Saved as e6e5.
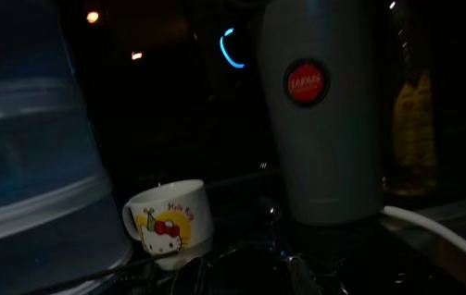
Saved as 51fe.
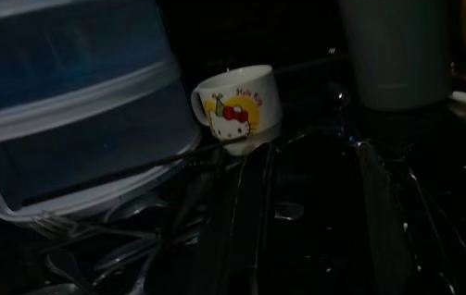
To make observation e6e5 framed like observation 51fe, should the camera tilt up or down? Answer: down
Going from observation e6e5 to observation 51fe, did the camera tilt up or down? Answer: down
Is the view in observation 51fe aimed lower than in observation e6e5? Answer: yes
